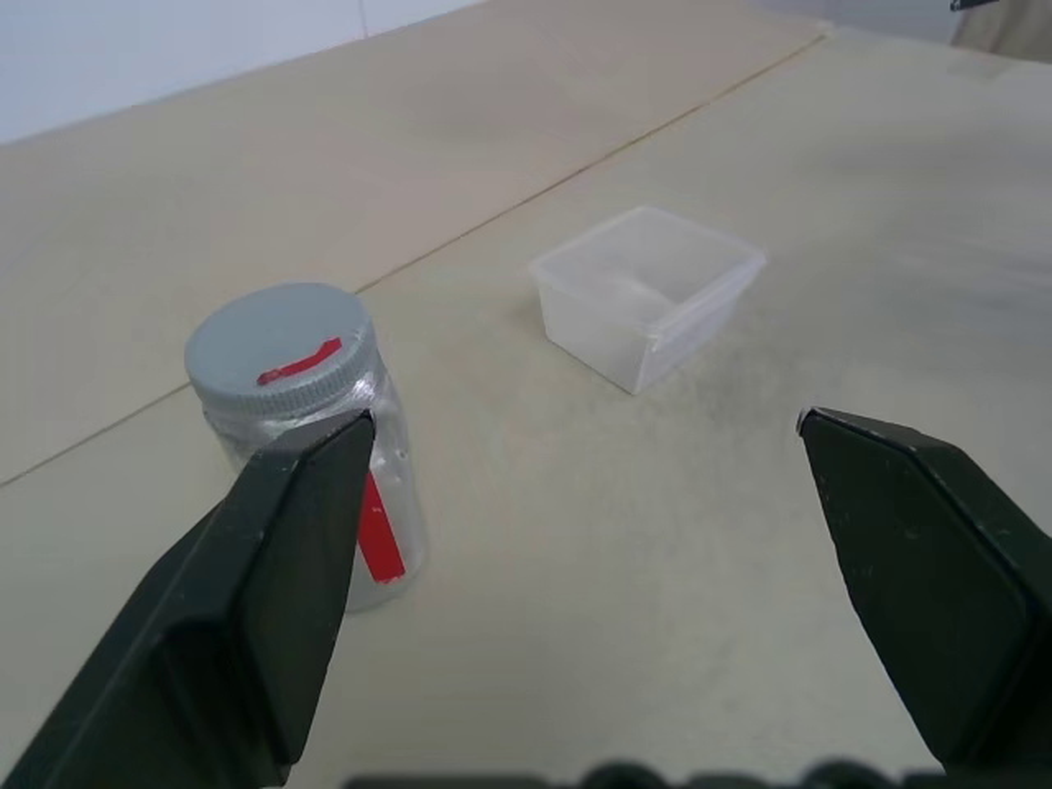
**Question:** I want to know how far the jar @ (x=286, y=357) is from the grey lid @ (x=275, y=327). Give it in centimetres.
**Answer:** 1.2cm.

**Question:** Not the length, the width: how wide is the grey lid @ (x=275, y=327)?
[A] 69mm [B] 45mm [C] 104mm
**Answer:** B

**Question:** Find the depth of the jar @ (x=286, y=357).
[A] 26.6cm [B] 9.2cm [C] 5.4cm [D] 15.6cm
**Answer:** D

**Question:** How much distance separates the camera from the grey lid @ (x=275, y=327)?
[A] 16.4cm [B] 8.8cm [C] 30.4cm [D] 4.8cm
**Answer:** A

